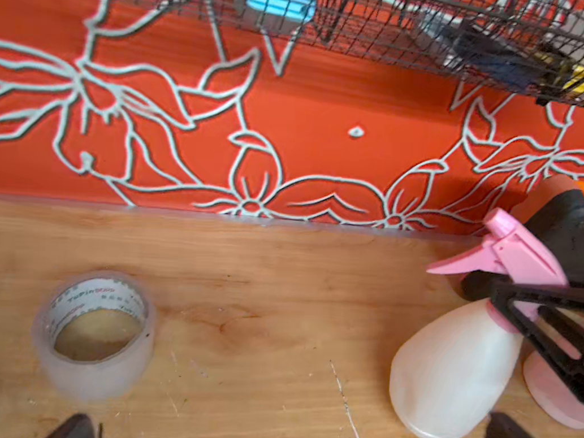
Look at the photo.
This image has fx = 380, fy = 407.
- In the frame, is the white tape roll right or left of the jaws?
- left
- Would a person carrying the opaque white cone-shaped plastic bottle over to the white tape roll have to move it toward the right or the left side of the photo?
- left
- The all-pink spray nozzle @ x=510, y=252 is the goal: which vertical direction on screen gets the opaque white cone-shaped plastic bottle there?
- up
- From the camera's view, is my hand to the left of the all-pink spray nozzle? (Y/N)
- Y
- Relative to the photo, should the all-pink spray nozzle be pushed down or up so it arrives at the white tape roll?
- down
